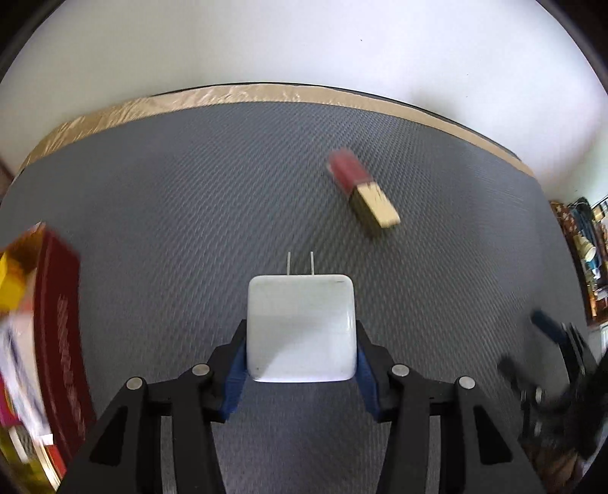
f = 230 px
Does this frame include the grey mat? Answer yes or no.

yes

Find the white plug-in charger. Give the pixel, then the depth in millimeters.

(300, 304), 98 millimeters

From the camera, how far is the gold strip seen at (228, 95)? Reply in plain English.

232 millimeters from the camera.

